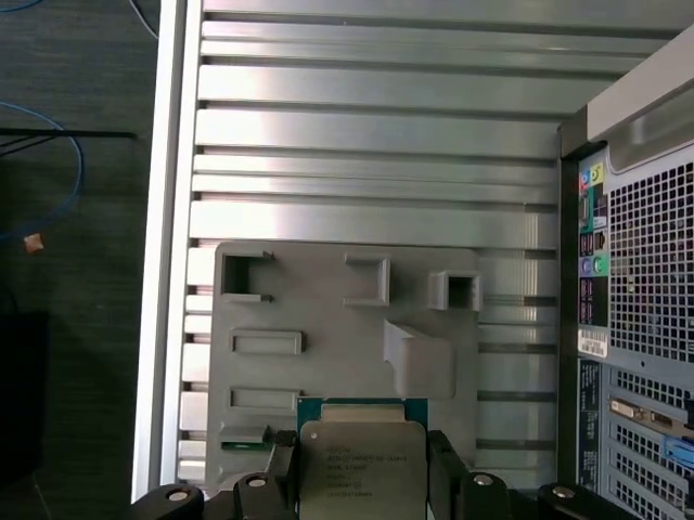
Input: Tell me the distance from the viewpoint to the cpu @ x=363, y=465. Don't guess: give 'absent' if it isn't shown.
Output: Approximately 5.4in.
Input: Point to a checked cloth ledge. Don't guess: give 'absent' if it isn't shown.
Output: absent
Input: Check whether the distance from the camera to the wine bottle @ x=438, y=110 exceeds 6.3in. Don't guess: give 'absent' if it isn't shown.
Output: absent
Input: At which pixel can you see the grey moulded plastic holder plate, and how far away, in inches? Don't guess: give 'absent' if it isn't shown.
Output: x=325, y=326, 13.8in
